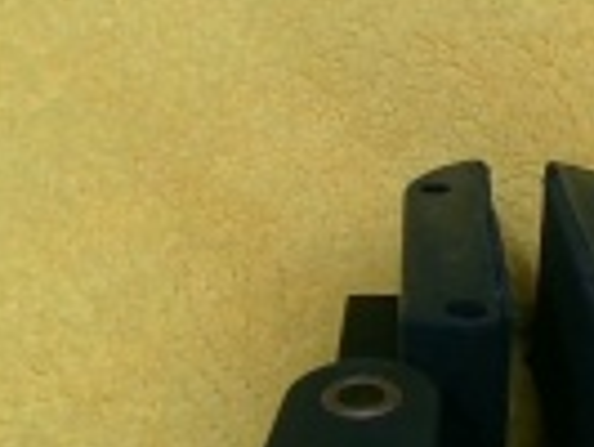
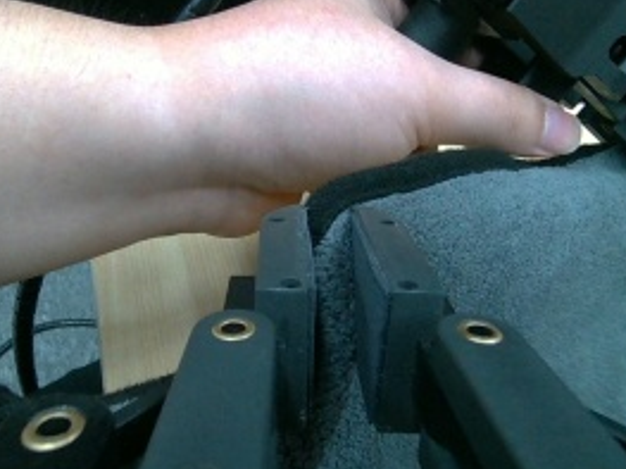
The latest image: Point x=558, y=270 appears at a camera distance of 6.8 inches.
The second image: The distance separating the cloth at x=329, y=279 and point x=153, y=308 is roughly 6.8 inches.
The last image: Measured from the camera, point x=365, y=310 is 3.5 inches away.
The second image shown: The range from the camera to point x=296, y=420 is 3.2 inches.
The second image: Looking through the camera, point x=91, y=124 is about 5.2 inches away.
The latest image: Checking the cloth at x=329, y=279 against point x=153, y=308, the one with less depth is the cloth at x=329, y=279.
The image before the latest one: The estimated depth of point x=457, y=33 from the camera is 4.5 inches.
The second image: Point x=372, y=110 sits 5.9 inches from the camera.
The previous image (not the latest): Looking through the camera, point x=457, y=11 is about 4.6 inches away.
